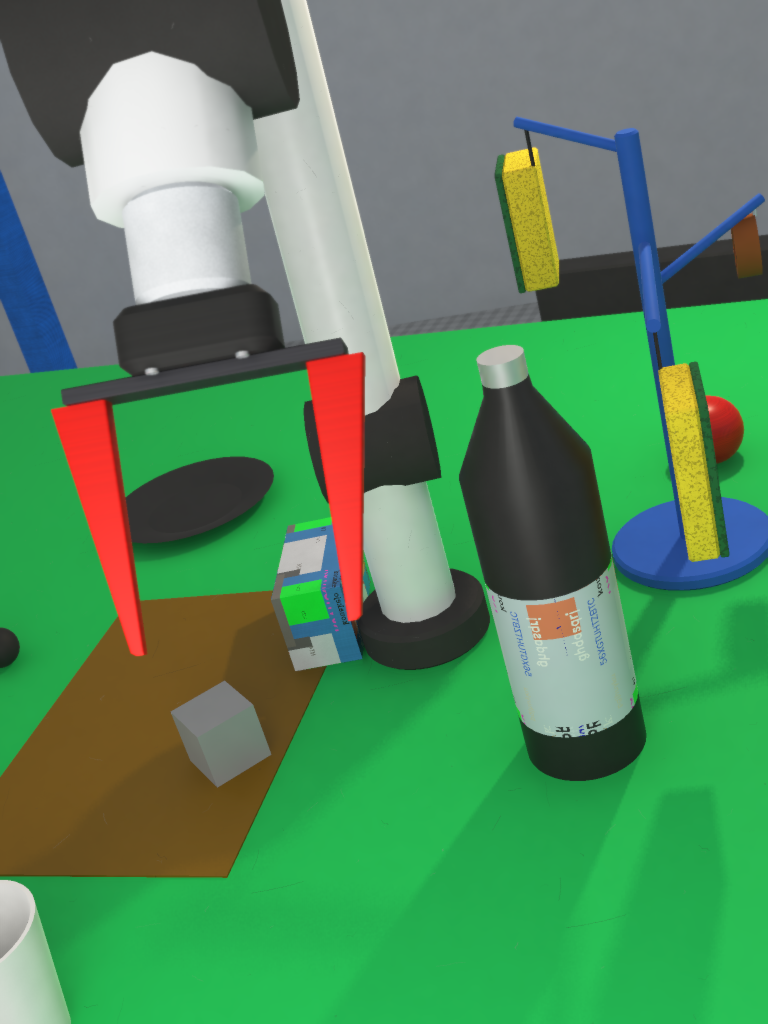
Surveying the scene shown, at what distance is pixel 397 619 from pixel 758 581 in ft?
0.99

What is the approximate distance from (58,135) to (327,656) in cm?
68.6

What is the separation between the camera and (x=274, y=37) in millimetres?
474

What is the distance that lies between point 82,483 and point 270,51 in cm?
17.1

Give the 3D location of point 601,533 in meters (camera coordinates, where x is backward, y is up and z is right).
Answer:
(-0.839, -0.014, 0.143)

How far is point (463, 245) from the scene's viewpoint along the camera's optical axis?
445.8cm

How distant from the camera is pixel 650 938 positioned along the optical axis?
77.0 centimetres

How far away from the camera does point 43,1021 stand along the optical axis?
79.0cm

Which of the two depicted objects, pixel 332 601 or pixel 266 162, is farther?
pixel 332 601

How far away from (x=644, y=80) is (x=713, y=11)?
28.3 cm

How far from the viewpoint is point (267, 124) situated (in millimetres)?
933

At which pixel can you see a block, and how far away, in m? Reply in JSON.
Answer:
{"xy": [221, 733], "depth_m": 0.989}

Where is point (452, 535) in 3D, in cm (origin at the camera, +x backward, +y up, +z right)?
(-126.2, -2.3, 6.8)

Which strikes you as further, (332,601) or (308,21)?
(332,601)

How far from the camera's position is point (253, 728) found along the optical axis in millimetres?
1004

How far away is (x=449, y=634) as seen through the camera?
1060 millimetres

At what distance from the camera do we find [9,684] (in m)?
1.22

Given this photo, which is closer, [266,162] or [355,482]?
[355,482]
